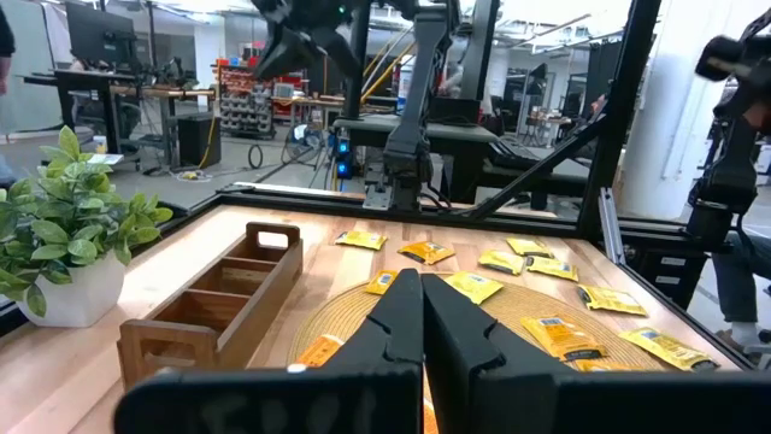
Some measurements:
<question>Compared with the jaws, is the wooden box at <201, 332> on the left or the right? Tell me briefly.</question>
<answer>Left.</answer>
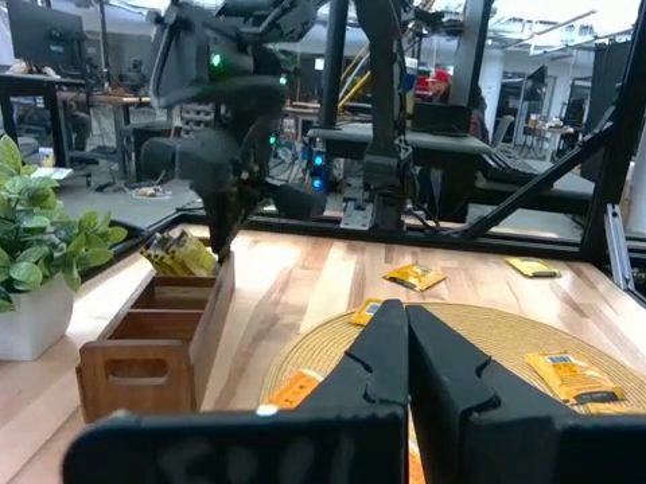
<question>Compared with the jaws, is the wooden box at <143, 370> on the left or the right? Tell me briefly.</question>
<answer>Left.</answer>
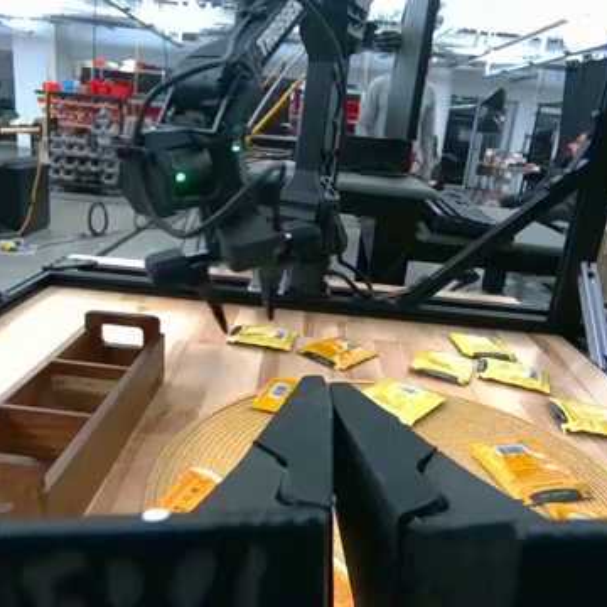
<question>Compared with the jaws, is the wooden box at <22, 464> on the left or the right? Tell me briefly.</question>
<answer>Left.</answer>
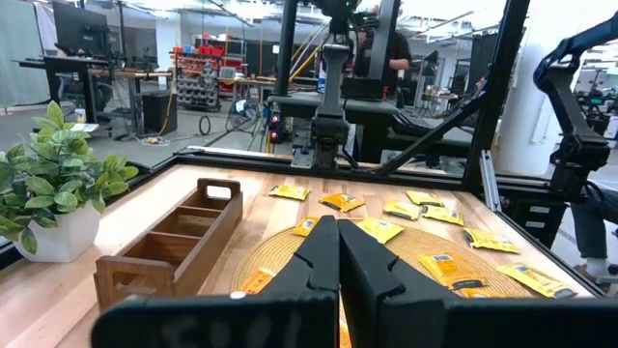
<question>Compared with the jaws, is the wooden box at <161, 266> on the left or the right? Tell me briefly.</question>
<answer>Left.</answer>
